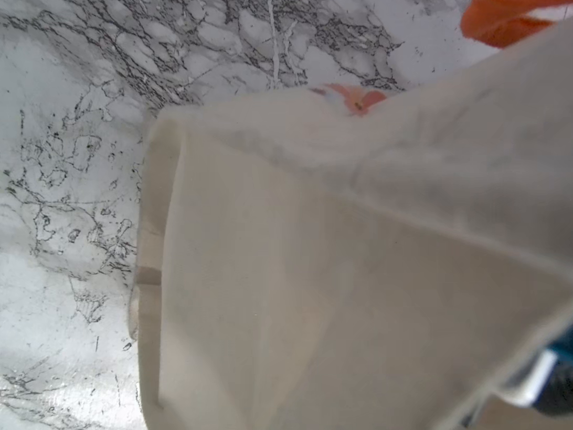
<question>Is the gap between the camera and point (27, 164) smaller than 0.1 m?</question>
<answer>No</answer>
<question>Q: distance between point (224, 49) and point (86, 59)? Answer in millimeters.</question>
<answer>95 mm</answer>
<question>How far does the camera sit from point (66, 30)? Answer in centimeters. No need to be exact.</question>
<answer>22 cm</answer>
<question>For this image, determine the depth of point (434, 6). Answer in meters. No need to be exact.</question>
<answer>0.36 m</answer>
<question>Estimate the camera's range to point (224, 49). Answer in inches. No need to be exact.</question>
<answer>11 in</answer>
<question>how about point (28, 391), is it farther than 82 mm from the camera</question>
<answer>Yes</answer>
